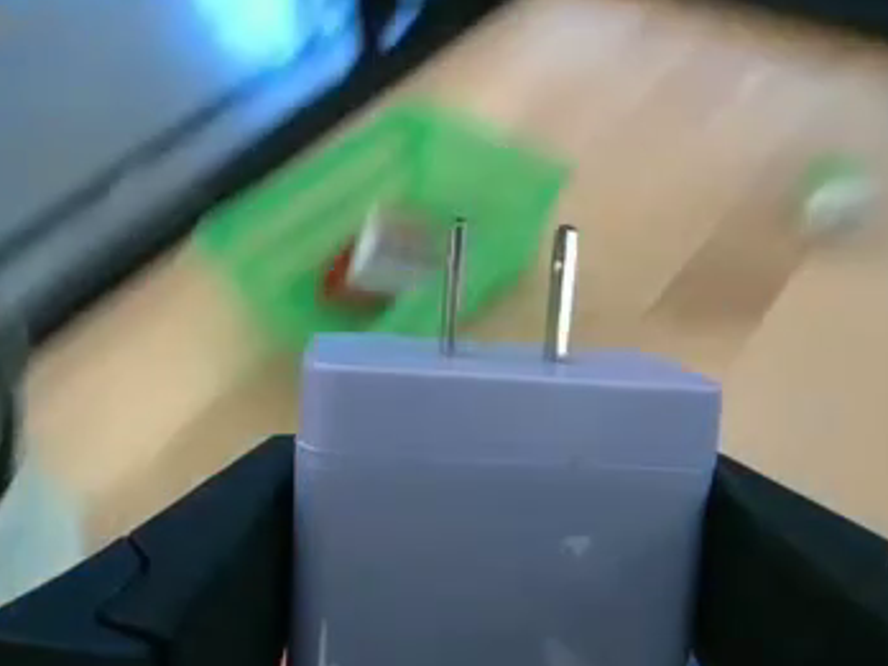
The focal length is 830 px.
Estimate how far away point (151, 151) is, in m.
2.104
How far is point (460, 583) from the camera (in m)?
0.084
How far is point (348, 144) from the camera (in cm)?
43.5
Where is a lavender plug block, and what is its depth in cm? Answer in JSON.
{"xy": [503, 529], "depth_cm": 8.4}
